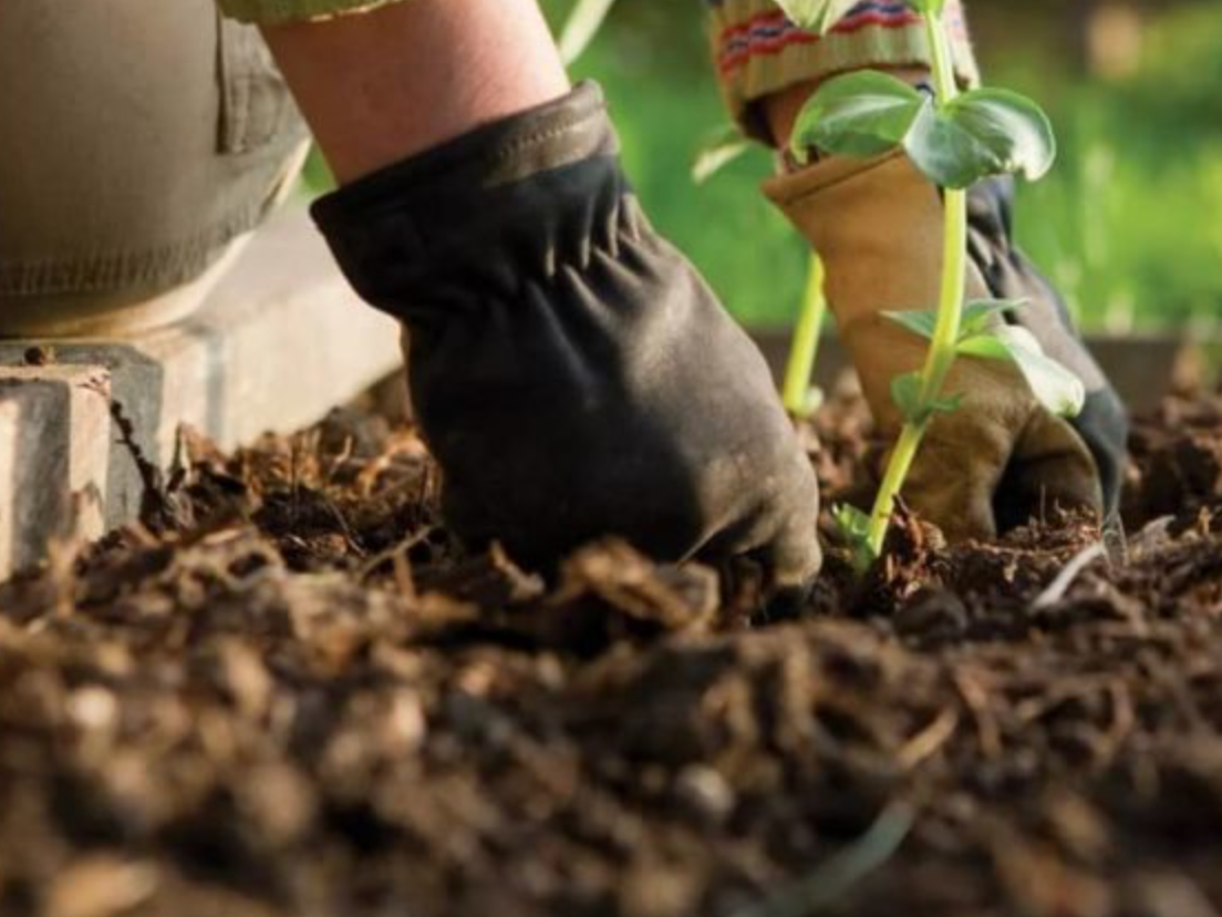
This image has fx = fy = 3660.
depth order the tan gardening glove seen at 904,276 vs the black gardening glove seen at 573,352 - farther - The tan gardening glove
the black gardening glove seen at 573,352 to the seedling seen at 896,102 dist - 10.9 centimeters
